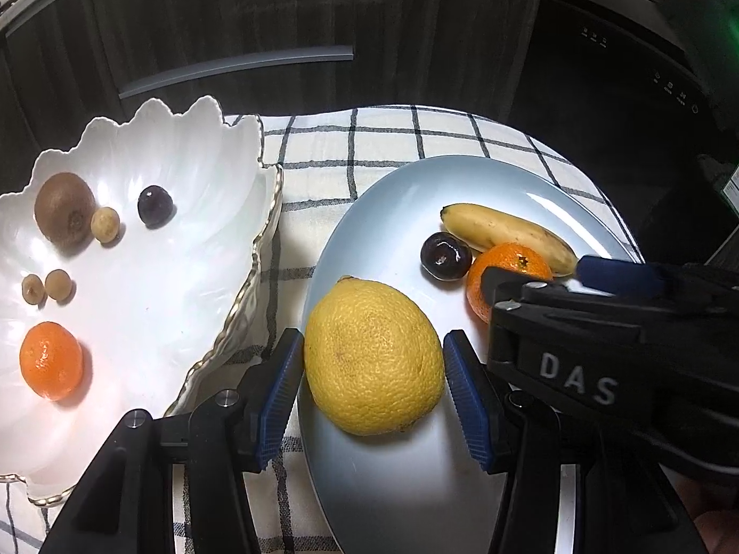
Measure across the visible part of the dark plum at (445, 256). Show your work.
True size ≈ 2.6 cm
Opposite edges: (433, 277), (457, 237)
Size in pixels = √((457 - 433)² + (277 - 237)²) = 47 px
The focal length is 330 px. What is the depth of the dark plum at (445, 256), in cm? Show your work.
Distance = focal length × true size / size in pixels = 330 × 2.6 / 47 = 18.3 cm
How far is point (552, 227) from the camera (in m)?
0.21
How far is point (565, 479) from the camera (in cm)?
10.9
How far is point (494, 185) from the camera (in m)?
0.23
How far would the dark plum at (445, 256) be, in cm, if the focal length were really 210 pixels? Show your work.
Distance = focal length × true size / size in pixels = 210 × 2.6 / 47 = 11.6 cm
